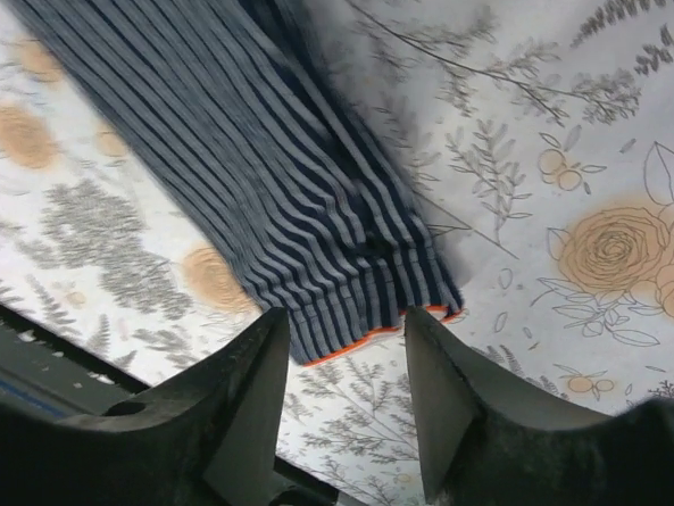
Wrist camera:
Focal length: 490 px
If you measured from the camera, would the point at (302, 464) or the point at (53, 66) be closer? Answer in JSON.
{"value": "point at (53, 66)"}
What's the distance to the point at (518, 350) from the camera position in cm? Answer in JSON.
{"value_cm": 22.9}
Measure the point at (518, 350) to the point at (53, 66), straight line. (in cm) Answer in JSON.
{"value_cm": 23.2}
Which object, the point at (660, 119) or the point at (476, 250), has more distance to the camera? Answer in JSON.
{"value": "point at (476, 250)"}
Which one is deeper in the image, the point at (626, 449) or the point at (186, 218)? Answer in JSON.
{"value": "point at (186, 218)"}
